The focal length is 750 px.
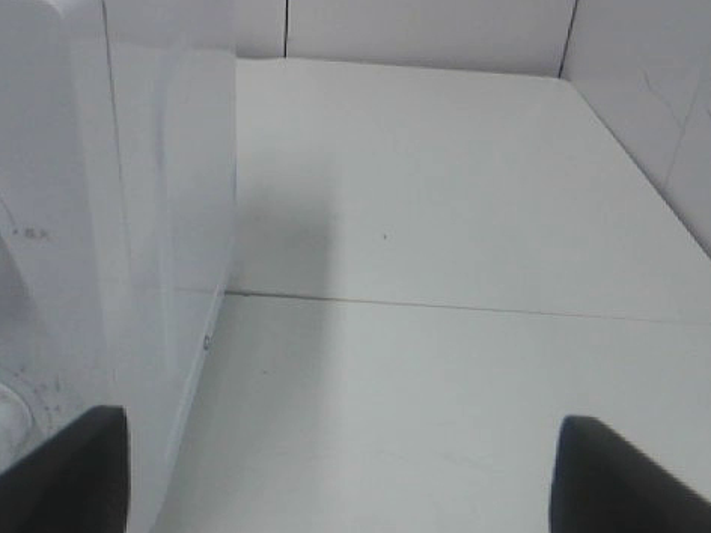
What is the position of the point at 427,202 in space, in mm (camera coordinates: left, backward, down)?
(-64, -674, -57)

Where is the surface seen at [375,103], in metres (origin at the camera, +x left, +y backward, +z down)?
(-0.024, -0.896, -0.194)

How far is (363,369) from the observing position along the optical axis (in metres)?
0.466

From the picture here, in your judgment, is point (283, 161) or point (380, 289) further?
point (283, 161)

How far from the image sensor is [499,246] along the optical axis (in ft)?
2.010

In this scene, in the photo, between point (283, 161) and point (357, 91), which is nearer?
point (283, 161)

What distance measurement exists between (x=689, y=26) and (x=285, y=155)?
0.387 meters

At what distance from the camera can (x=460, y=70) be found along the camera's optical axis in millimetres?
1026

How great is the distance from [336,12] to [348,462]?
27.93 inches

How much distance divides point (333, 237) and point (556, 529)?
19.42 inches

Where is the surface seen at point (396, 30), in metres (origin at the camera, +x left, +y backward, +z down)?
(-0.054, -0.986, -0.307)

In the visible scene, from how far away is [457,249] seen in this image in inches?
23.84

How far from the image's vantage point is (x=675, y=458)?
42.0cm

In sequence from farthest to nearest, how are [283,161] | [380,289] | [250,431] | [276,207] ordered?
1. [283,161]
2. [276,207]
3. [380,289]
4. [250,431]

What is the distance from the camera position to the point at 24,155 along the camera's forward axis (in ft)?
0.701

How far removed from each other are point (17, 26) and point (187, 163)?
158 millimetres

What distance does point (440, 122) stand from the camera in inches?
33.62

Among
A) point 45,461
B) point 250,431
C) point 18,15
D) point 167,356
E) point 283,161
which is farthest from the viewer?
point 283,161

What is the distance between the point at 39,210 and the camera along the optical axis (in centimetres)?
22.2

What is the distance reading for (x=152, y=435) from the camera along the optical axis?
1.056ft

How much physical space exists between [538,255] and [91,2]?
0.454 metres

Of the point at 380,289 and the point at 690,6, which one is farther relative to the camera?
the point at 690,6

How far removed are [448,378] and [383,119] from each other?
45.1 cm
